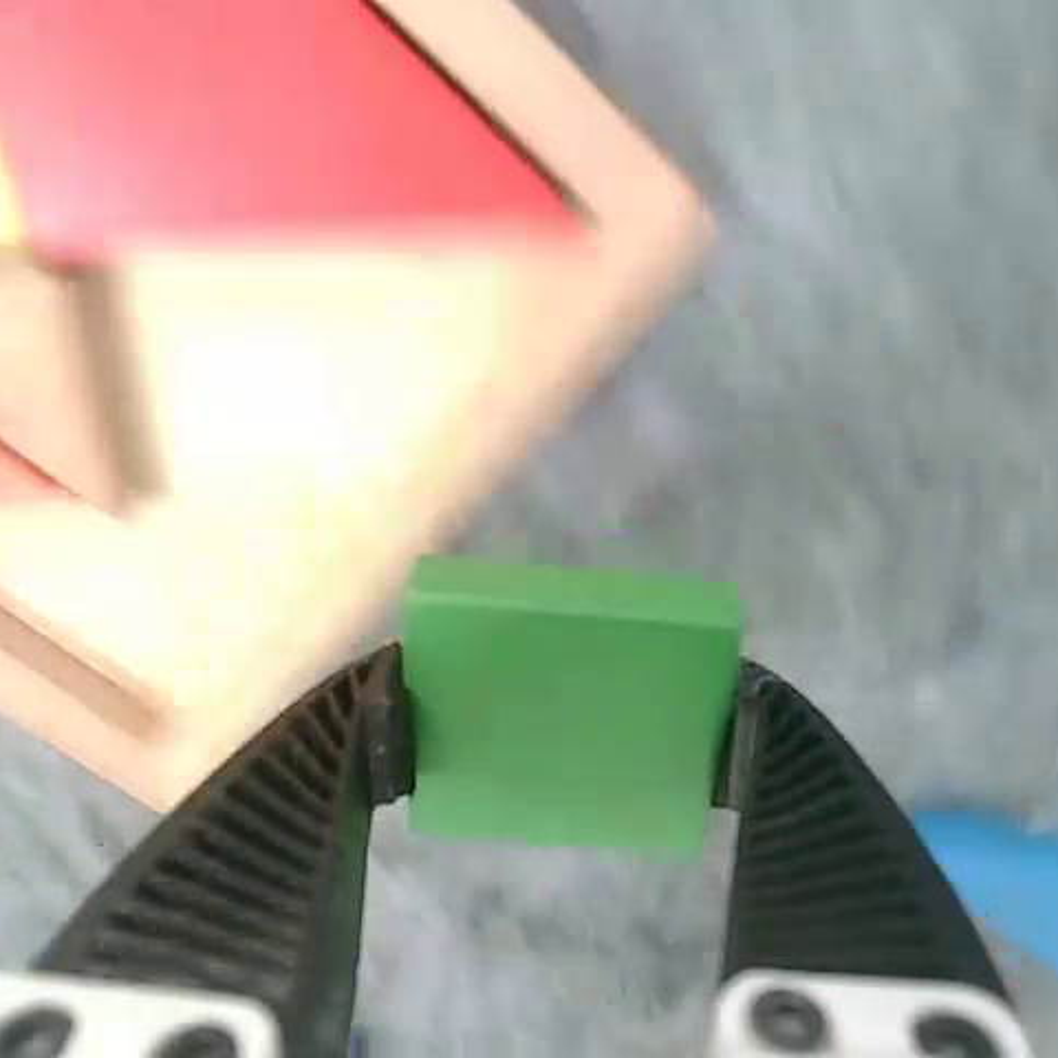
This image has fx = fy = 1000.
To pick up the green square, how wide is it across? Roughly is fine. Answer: Roughly 4 cm
